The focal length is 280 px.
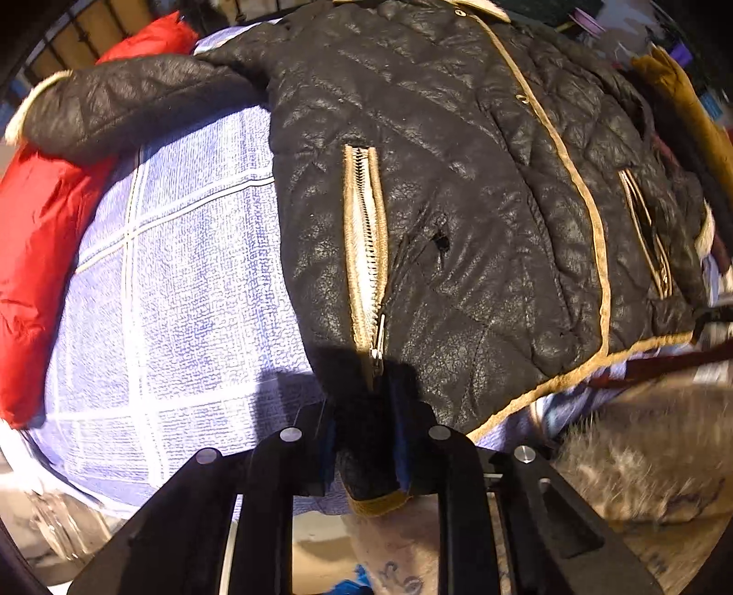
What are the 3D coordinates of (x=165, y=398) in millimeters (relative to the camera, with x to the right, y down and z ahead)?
(-145, 67, 160)

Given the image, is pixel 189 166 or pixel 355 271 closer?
pixel 355 271

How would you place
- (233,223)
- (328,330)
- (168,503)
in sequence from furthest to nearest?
(233,223) > (328,330) > (168,503)

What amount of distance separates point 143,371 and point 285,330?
12.5cm

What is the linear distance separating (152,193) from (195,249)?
9.6cm

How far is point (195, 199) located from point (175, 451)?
0.20m

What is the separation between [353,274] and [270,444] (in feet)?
0.28

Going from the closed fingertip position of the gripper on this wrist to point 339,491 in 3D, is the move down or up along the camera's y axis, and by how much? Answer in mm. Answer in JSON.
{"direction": "down", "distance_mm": 92}

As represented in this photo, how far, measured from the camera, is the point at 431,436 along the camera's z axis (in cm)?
7.6

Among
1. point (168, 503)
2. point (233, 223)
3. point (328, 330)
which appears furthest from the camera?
point (233, 223)

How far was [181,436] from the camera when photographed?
156mm

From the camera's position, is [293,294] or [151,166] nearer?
[293,294]

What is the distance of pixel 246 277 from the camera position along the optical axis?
18.1 centimetres

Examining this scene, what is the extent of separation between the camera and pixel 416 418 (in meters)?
0.09

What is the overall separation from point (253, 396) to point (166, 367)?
7.4 cm

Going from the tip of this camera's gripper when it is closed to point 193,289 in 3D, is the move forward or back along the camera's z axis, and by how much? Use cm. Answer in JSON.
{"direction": "forward", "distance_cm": 4.7}

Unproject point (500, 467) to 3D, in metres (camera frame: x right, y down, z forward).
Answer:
(0.041, 0.048, 0.066)

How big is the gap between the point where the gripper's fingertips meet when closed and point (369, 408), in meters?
0.02

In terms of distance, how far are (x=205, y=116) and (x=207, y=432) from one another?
298 millimetres

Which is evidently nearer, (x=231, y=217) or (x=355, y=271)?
(x=355, y=271)

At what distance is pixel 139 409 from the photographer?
0.16 meters

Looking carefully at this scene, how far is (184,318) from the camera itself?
174mm

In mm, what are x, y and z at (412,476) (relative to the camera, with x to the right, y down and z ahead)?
(14, 48, 67)

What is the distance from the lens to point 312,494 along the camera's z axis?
0.07 m

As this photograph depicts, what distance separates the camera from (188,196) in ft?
0.64

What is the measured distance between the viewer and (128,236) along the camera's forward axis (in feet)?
0.60

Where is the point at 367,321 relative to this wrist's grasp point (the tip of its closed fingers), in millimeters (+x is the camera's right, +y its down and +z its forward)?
(2, -28, 1)
